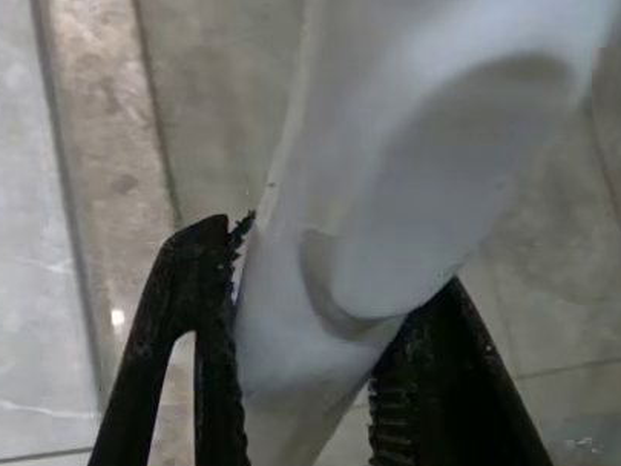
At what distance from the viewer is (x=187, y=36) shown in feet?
1.565

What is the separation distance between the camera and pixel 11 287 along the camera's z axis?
45.6 cm

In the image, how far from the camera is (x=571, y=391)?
1.662 ft

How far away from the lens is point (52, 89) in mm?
475

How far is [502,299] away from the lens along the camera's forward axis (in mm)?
514

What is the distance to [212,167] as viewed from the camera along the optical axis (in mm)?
455

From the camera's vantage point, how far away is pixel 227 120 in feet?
1.532
